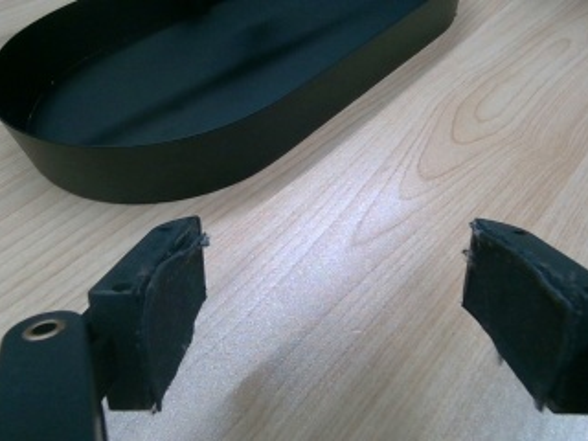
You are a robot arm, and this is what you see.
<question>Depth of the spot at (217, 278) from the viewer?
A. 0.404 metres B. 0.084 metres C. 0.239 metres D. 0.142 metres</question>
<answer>D. 0.142 metres</answer>
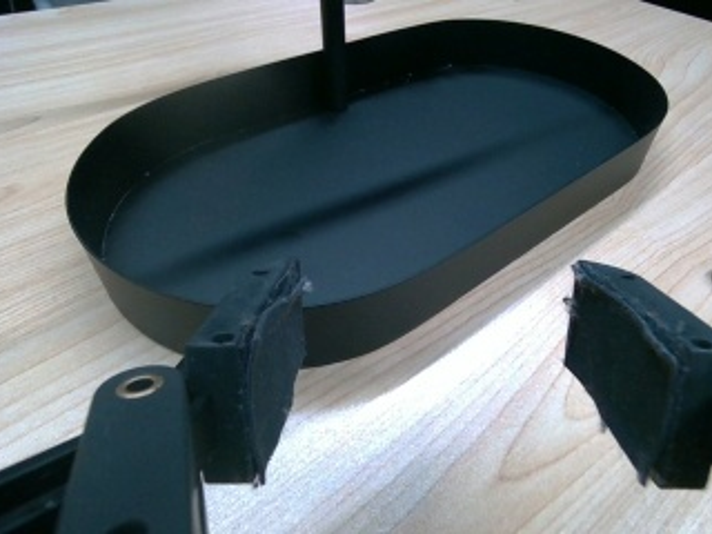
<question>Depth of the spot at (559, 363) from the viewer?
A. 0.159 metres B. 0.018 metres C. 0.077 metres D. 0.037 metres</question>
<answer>A. 0.159 metres</answer>
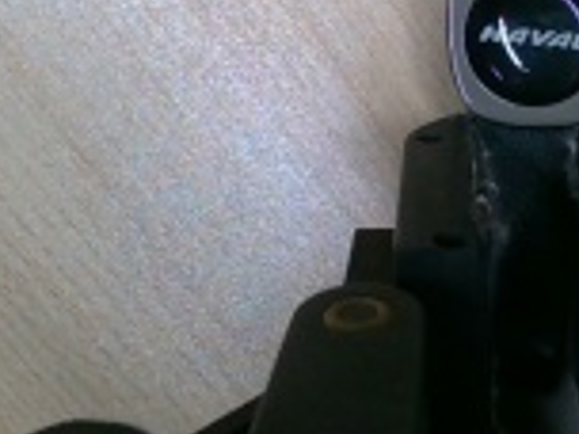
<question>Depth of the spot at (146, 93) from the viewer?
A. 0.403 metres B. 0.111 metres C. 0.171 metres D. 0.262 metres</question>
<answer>B. 0.111 metres</answer>
